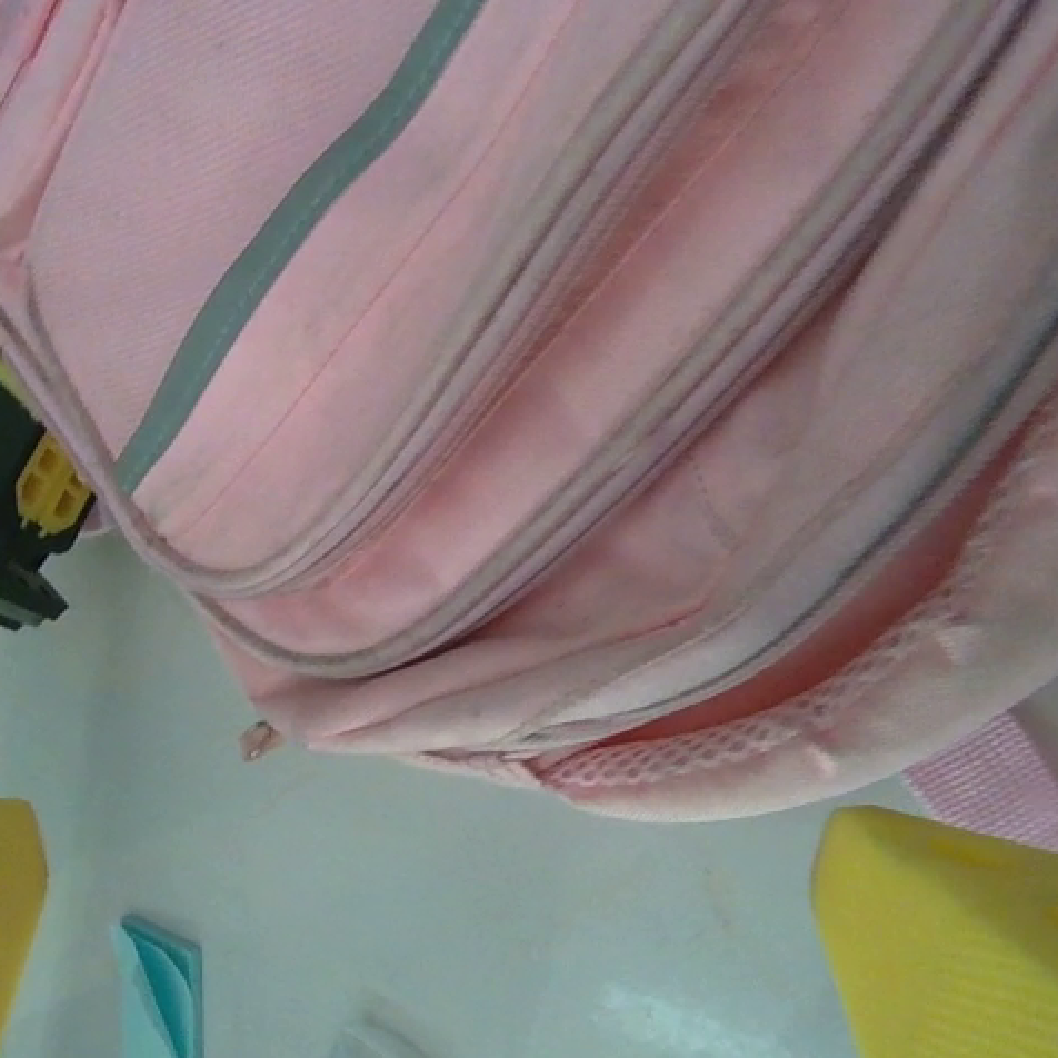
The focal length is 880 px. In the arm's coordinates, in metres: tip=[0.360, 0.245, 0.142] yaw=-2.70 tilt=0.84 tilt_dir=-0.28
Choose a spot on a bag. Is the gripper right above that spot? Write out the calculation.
Bag: at (605, 398)
Going straight down, the gripper lands at: (669, 758)
Gap right in the picture ≈ -0.003 m
Gap up in the picture ≈ 0.055 m
Picture right, in the arm's axes = (cos(yaw), sin(yaw)) = (cos(-2.70), sin(-2.70)) = (-0.904, -0.427)
Picture up, in the arm's axes = (-sin(yaw), cos(yaw)) = (0.427, -0.904)
Move = gap right × picture right + gap up × picture up = -0.003 × (-0.904, -0.427) + 0.055 × (0.427, -0.904) = (0.026, -0.048) m
Goal = tip + move = (0.360, 0.245) + (0.026, -0.048) = (0.386, 0.197) m
Distance to move = √(0.026² + (-0.048)²) = 0.055 m
Lined up (within 0.02 m)? 0.055 ≥ 0.02, so no
